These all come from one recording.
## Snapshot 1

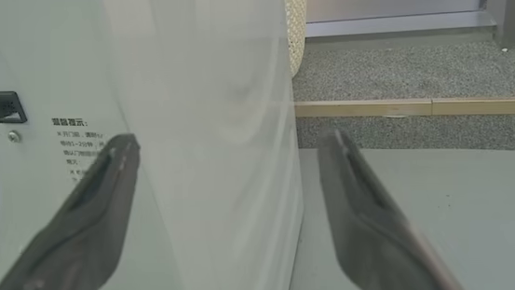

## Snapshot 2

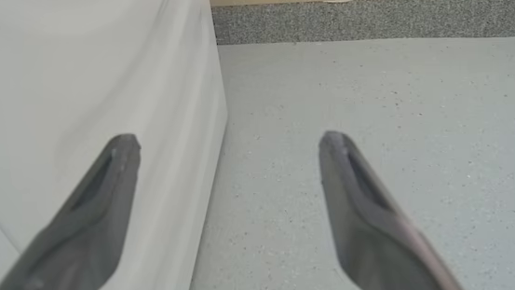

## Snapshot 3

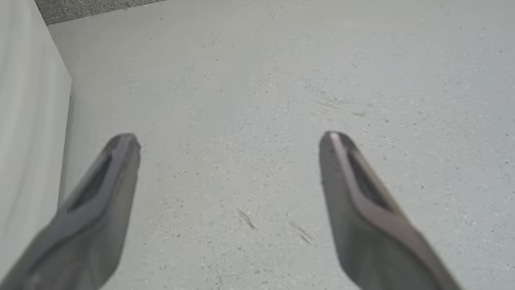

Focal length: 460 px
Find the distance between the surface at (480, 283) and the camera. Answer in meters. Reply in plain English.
Roughly 0.542 meters.
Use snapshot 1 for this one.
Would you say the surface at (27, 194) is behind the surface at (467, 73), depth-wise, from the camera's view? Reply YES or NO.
NO
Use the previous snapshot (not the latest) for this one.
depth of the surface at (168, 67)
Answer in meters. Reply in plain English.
I'd say 0.434 meters.
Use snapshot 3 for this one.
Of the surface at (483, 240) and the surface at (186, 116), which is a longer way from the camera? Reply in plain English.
The surface at (186, 116) is farther.
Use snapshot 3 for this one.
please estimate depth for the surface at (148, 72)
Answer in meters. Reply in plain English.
Depth: 0.806 meters.
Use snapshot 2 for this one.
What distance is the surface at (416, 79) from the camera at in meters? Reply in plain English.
About 0.768 meters.
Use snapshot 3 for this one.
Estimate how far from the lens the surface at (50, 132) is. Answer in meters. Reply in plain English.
Maybe 0.648 meters.
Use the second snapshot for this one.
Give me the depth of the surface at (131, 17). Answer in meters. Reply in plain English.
I'd estimate 0.339 meters.
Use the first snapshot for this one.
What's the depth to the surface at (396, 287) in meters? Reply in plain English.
That's 0.086 meters.
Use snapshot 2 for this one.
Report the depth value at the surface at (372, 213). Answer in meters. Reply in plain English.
Maybe 0.093 meters.
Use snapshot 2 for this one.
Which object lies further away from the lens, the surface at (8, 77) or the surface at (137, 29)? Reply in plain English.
The more distant is the surface at (137, 29).
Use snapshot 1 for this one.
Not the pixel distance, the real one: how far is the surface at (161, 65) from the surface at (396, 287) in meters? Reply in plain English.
I get 0.235 meters.
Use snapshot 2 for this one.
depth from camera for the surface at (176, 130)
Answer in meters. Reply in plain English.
0.471 meters from the camera.
